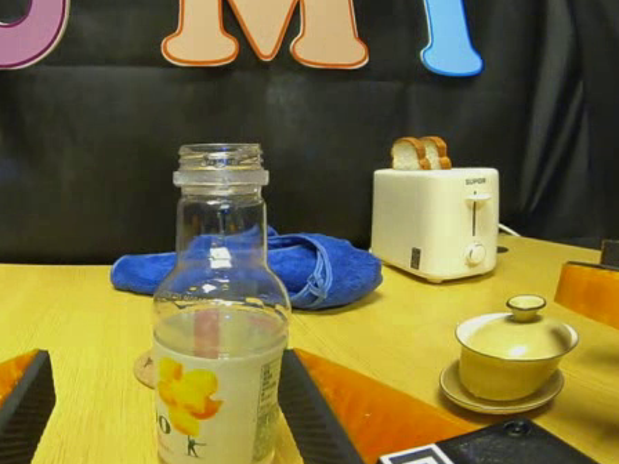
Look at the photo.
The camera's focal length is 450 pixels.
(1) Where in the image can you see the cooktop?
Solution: Cooktop not found.
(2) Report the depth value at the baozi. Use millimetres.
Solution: Baozi not found.
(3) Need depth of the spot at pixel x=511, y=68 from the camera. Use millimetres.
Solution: 798
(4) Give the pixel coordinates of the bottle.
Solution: x=220, y=339
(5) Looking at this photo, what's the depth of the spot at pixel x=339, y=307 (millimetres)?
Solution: 494
